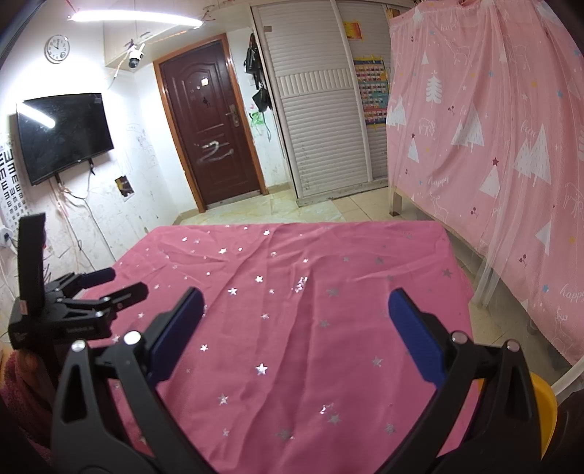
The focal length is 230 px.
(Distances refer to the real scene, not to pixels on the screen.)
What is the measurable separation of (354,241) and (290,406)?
200 mm

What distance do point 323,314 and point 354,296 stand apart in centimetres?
3.4

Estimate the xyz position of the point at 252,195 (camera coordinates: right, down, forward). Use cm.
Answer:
(-52.7, -42.1, 268.4)

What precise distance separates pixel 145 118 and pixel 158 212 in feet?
3.79

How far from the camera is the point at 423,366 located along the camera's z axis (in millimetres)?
65

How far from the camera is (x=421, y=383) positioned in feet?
0.36

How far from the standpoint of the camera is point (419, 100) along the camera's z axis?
1.00 metres

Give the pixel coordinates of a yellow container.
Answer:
(544, 412)

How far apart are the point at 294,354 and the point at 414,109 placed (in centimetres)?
141.3

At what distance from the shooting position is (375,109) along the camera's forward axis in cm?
181.1

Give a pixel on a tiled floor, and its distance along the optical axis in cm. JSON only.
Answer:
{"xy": [255, 211], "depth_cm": 229.8}

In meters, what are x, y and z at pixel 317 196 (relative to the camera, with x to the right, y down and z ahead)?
(0.205, -0.323, 2.126)

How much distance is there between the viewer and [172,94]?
194.2 centimetres

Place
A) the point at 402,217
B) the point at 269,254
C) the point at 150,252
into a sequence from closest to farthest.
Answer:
the point at 269,254 < the point at 150,252 < the point at 402,217

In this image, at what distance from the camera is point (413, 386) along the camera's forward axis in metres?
0.11

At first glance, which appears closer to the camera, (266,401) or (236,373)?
(266,401)

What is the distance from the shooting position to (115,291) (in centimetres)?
14.6

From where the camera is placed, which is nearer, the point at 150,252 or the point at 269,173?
the point at 150,252

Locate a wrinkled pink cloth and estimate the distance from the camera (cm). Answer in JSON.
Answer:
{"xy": [299, 328], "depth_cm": 18.3}

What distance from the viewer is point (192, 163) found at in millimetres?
2392
